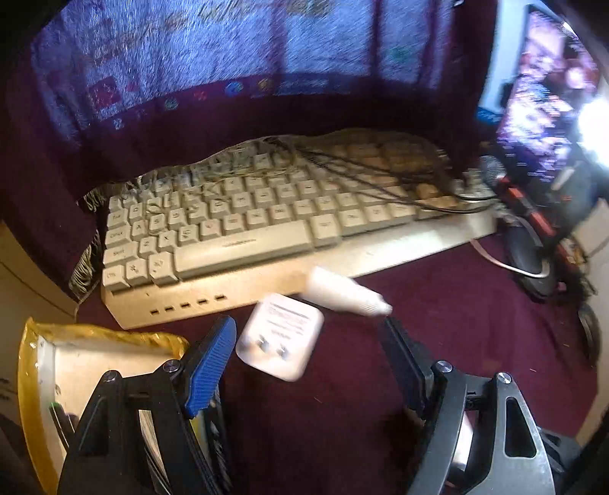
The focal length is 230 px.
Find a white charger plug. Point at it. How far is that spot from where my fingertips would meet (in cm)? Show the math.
Where the fingertips would meet: at (305, 317), depth ≈ 13.1 cm
White charger plug: at (279, 335), depth ≈ 13.3 cm
Forward = object depth - fingertip depth = 13.3 - 13.1 = 0.2 cm
Right of the fingertips ≈ -1.5 cm
Down from the fingertips ≈ 1.2 cm
Straight-line distance = √(forward² + right² + down²) = √(0.2² + (-1.5)² + 1.2²) = 1.9 cm
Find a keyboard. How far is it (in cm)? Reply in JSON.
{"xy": [266, 228], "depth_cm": 17.2}
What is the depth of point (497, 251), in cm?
20.4
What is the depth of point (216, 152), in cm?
17.5
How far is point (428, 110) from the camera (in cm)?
18.8
